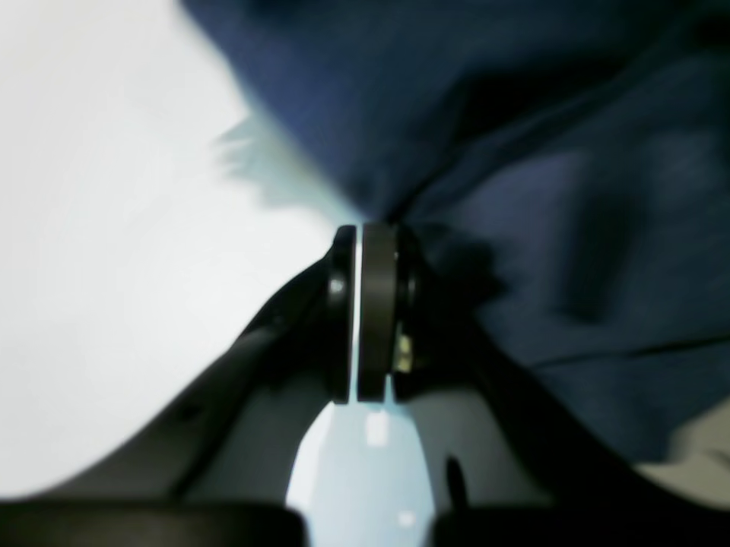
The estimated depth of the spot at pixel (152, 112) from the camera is 175 mm.
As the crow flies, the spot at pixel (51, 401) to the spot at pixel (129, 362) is 47 mm.
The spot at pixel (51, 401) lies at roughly 188 mm from the camera.
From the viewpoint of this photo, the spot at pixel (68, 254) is 185 mm away.
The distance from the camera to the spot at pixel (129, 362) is 179 mm.
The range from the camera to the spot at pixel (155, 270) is 176 mm.
